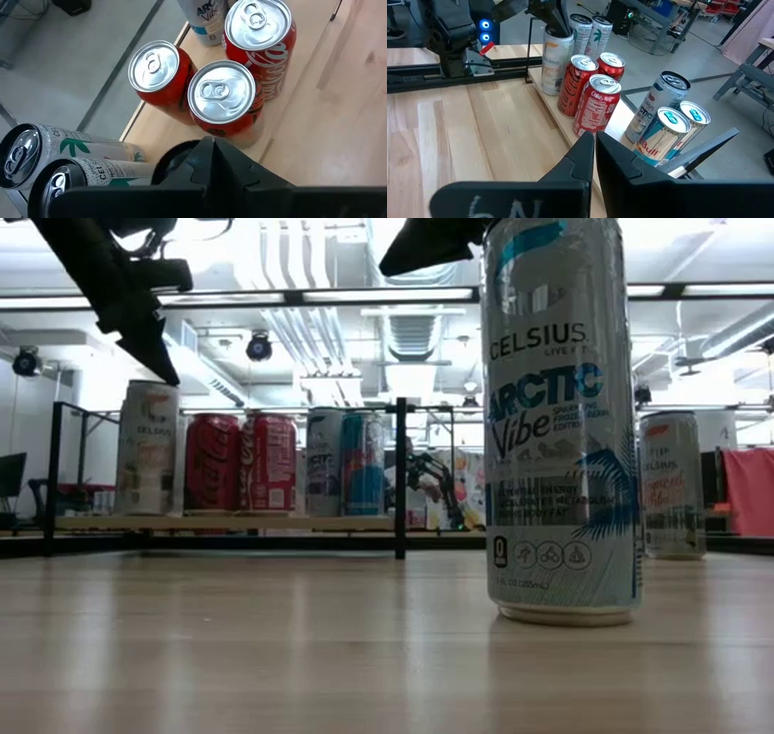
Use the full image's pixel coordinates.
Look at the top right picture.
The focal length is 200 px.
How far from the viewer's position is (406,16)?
81.10 inches

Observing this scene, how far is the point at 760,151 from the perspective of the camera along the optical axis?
194.0 centimetres

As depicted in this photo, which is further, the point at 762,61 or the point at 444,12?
the point at 762,61

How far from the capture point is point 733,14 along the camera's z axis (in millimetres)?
5346

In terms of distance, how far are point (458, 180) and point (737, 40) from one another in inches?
185.69

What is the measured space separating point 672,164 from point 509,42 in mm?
2431

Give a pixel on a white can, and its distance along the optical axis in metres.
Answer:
[550, 60], 0.410 metres

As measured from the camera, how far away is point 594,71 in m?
0.362

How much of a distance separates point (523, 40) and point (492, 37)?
61.6 centimetres

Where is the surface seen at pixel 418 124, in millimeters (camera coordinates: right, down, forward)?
(-314, 34, 381)

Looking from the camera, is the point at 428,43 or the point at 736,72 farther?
the point at 736,72

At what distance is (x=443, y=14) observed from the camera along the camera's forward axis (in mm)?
376

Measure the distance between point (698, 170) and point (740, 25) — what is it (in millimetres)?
3411

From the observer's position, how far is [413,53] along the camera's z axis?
1.731 feet

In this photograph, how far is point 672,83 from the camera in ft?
1.082

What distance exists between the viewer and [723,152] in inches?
71.10

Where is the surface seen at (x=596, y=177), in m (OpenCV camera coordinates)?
(0.032, 0.123, 0.346)

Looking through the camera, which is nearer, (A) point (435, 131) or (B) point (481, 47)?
(A) point (435, 131)

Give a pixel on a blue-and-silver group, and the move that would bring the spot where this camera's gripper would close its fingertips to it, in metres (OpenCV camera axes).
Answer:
(671, 131), offset (0.120, 0.015, 0.167)
